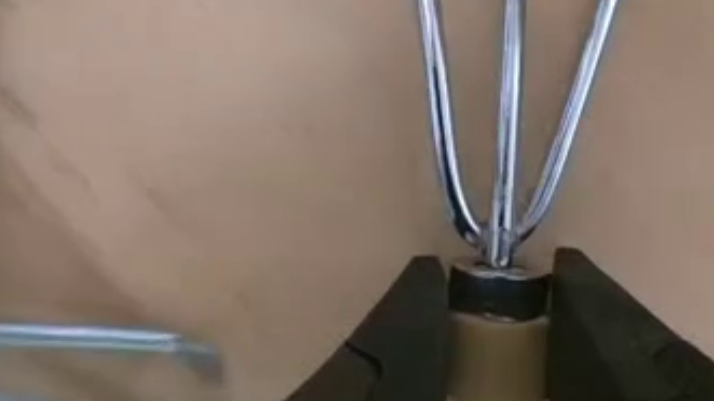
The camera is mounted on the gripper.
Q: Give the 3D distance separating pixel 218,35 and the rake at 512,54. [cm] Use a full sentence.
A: The direct distance between pixel 218,35 and the rake at 512,54 works out to 4.8 cm.
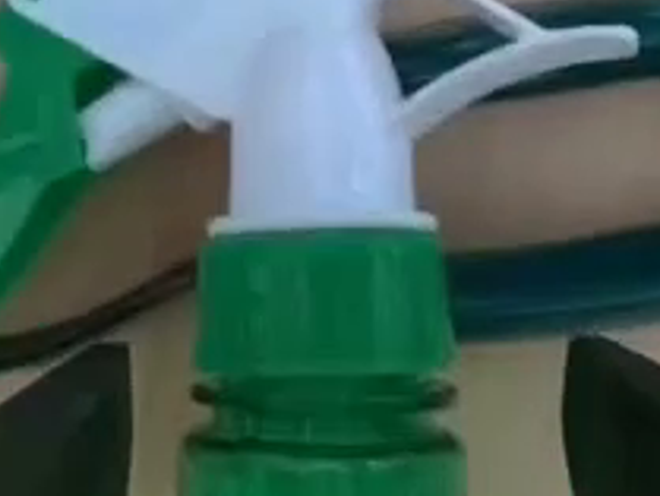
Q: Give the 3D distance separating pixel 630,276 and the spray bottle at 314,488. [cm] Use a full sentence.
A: The direct distance between pixel 630,276 and the spray bottle at 314,488 works out to 6.0 cm.
